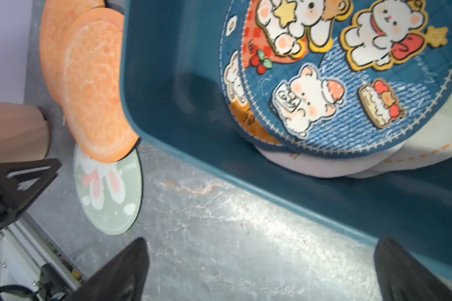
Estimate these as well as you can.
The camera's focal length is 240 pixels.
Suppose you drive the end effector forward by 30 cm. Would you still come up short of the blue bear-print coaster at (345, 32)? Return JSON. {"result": false}
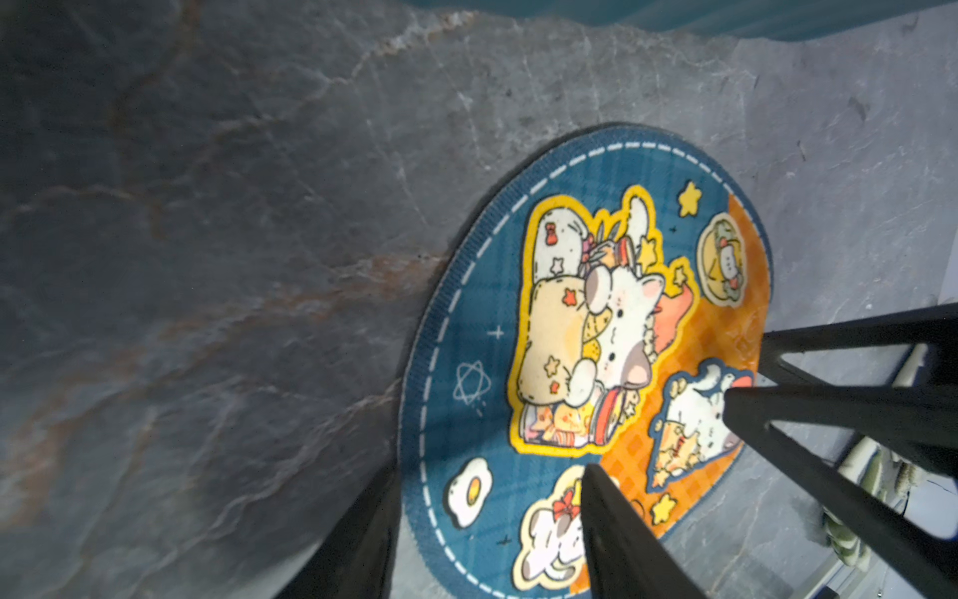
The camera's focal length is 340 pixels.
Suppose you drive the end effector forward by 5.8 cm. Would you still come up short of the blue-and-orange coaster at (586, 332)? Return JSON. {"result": false}
